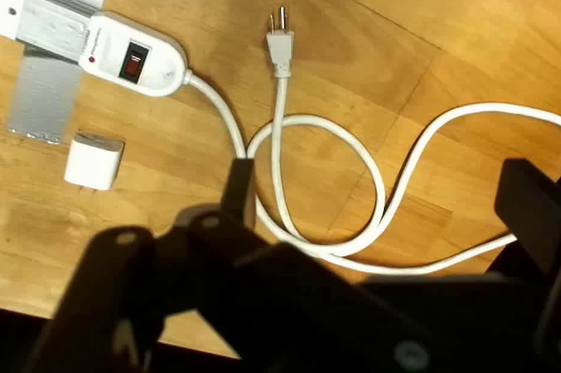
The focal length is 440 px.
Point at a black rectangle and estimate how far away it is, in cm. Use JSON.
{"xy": [137, 53], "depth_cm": 35.2}
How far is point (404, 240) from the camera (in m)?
0.513
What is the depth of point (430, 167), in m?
0.477
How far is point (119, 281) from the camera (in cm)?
8.9
